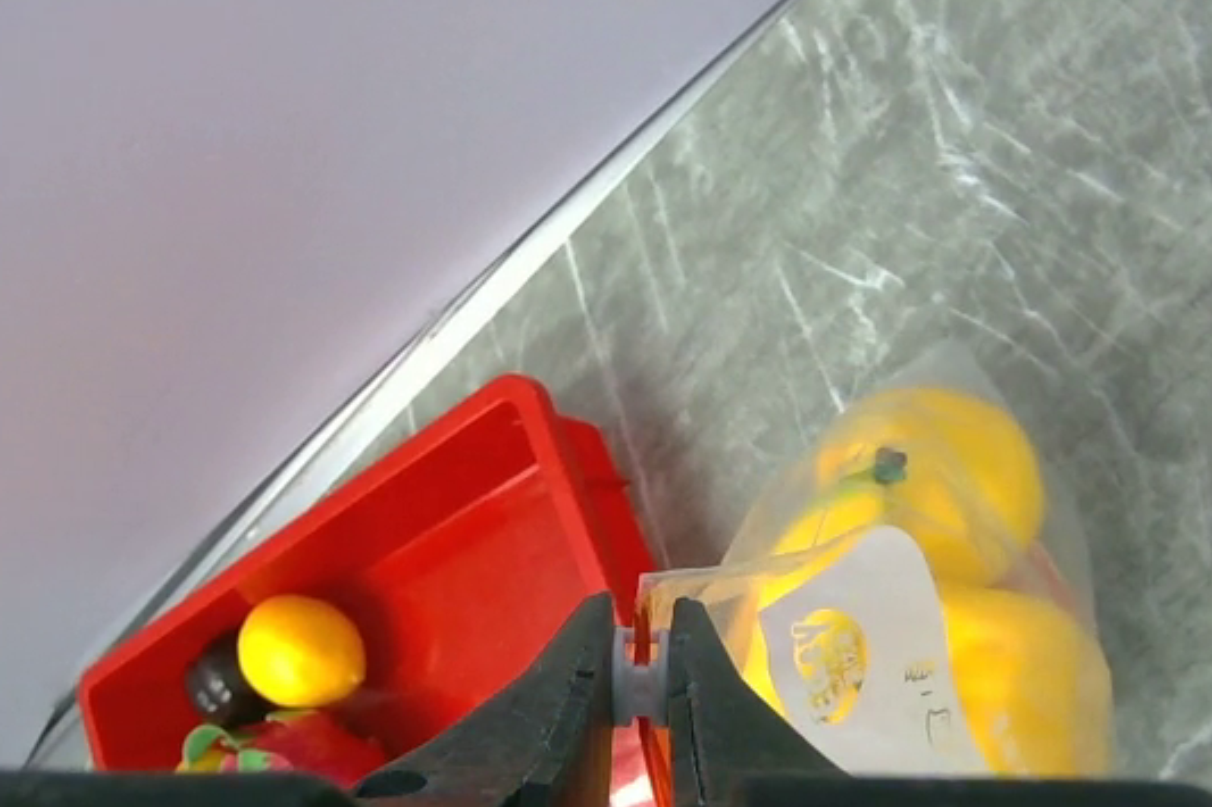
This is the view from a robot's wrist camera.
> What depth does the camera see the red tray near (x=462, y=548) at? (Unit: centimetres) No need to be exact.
About 54 centimetres from the camera.
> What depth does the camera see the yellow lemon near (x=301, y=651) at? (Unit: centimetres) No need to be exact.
About 53 centimetres from the camera.
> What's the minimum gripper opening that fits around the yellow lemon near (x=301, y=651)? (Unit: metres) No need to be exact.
Looks like 0.07 metres.
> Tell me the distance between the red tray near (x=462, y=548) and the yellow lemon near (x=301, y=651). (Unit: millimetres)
I get 114 millimetres.
